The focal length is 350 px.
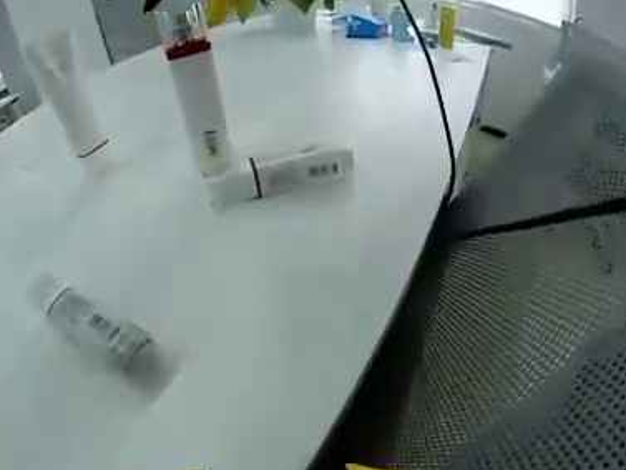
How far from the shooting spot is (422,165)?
322 mm

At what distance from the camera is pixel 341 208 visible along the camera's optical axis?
27.2 centimetres

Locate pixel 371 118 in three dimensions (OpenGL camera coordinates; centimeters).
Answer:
(7.1, 14.2, -40.5)

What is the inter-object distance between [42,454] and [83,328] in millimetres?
83

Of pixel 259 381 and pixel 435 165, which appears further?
pixel 435 165

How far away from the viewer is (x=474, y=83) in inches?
22.32

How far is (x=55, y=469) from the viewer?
0.396ft

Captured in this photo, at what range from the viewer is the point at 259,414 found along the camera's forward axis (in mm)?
154

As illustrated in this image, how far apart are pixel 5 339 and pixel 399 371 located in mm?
289

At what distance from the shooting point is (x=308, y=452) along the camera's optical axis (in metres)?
0.139

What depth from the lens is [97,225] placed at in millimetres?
278

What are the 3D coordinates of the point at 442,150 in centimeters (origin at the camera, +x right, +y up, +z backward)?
(13.7, 9.4, -34.8)

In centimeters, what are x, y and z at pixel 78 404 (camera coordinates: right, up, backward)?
(-13.6, -9.3, -15.2)

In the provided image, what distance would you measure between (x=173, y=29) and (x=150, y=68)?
2.259ft

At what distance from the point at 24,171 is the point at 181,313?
0.464 meters

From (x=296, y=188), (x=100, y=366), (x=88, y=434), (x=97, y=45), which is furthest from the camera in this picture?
(x=97, y=45)

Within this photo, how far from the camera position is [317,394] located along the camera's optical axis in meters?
0.162

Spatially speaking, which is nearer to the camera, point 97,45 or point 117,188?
point 117,188

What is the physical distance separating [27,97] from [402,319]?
3.035m

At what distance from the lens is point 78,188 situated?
0.336 meters

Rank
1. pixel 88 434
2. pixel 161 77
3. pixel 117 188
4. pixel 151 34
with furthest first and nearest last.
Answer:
pixel 151 34 > pixel 161 77 > pixel 117 188 > pixel 88 434

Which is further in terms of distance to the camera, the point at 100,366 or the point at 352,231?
the point at 352,231

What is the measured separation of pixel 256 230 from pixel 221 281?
0.171ft
